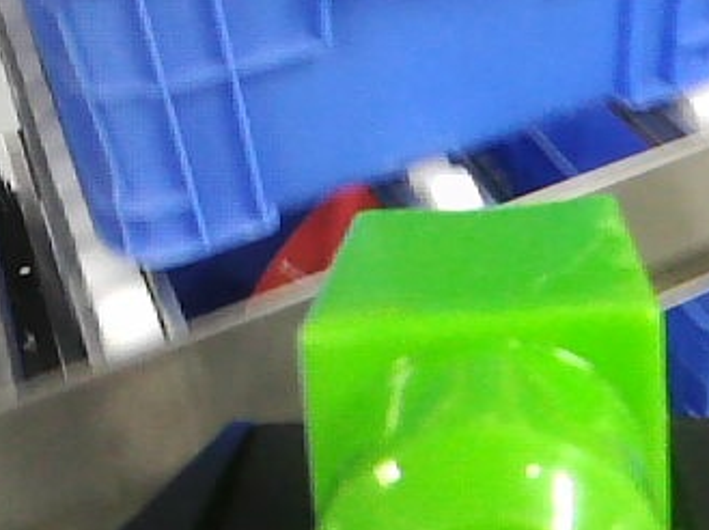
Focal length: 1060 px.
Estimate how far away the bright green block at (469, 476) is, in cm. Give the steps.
Real span ≈ 3.3 cm
Edges: (311, 479), (671, 473)
Span in pixels = √((671 - 311)² + (479 - 473)²) = 360 px
Depth = focal length · real span / span in pixels = 1060 · 3.3 / 360 = 9.7 cm
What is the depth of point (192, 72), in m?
0.421
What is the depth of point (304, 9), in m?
0.431
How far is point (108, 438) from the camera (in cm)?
42.6
